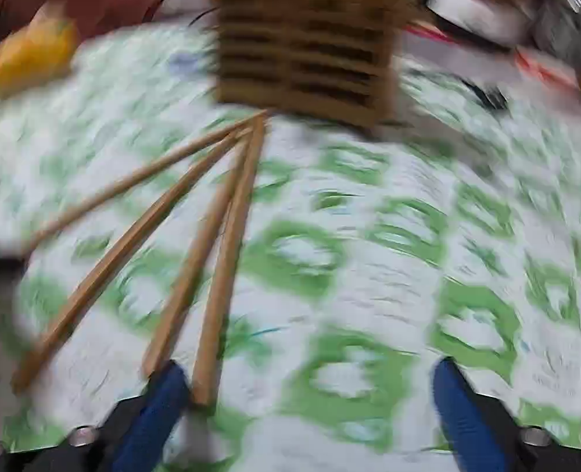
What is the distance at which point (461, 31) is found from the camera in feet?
2.049

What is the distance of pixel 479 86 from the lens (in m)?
0.354

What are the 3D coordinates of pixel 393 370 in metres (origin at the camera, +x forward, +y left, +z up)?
(0.126, -0.039, -0.051)

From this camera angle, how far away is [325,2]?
0.205m

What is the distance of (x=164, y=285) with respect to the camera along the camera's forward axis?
0.153m

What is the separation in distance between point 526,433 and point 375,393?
0.063 meters

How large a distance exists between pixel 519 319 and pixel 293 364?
0.361 feet

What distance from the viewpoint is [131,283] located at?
0.152 metres

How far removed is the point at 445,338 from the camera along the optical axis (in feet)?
0.446

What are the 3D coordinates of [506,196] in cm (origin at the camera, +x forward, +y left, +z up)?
(21.4, -14.8, 3.0)

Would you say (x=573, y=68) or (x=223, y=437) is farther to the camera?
(x=573, y=68)

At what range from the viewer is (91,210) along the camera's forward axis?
0.187m

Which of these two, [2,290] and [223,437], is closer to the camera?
[223,437]

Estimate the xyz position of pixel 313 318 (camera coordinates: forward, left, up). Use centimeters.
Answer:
(14.3, -0.9, -3.3)

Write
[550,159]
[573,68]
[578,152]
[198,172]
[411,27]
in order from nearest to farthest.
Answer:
[198,172], [550,159], [578,152], [573,68], [411,27]

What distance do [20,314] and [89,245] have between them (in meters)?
0.053

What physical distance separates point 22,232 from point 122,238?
0.077 meters

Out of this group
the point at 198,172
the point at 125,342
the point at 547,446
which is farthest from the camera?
the point at 198,172

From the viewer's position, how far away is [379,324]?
14.1 centimetres

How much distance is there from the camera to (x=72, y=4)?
3.769 ft

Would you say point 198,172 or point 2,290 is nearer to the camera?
point 2,290

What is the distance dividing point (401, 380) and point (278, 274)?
71 mm

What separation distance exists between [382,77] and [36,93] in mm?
404
